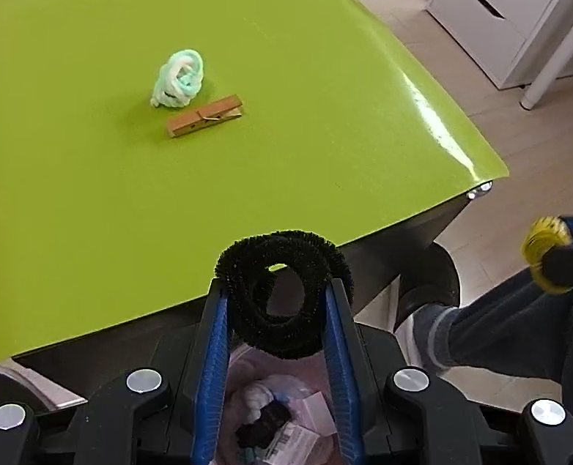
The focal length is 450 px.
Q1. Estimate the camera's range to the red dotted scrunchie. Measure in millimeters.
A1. red dotted scrunchie not visible

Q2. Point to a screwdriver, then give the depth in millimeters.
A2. not in the image

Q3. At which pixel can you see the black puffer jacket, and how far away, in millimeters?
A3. not in the image

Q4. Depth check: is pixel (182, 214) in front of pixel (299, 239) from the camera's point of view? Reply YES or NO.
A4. NO

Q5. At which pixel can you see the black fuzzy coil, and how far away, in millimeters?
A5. (283, 292), 123 mm

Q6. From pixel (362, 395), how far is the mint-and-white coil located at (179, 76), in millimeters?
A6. 297

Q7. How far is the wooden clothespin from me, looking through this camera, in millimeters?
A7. 331

